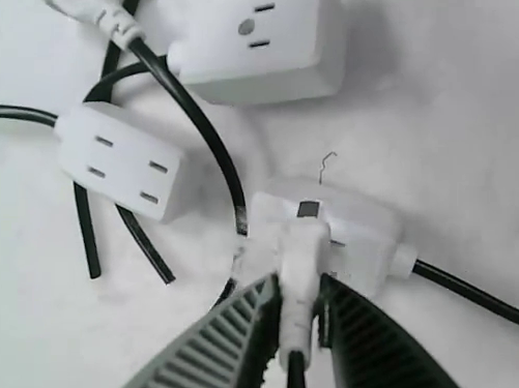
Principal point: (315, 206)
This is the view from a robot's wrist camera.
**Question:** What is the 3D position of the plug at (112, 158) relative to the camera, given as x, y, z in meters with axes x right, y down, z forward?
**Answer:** (-0.074, -0.017, 0.170)

